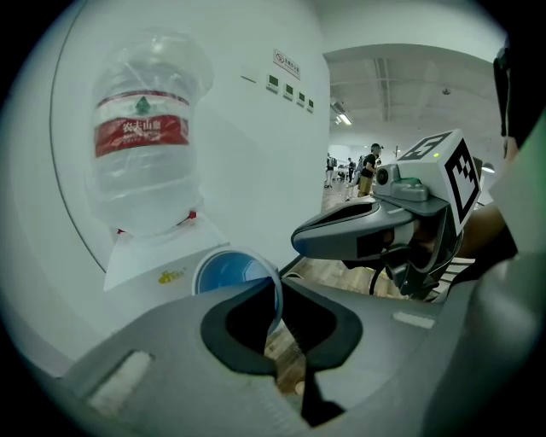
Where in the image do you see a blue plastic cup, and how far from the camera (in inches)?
(225, 273), 4.6 in
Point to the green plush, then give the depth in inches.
Green plush not visible
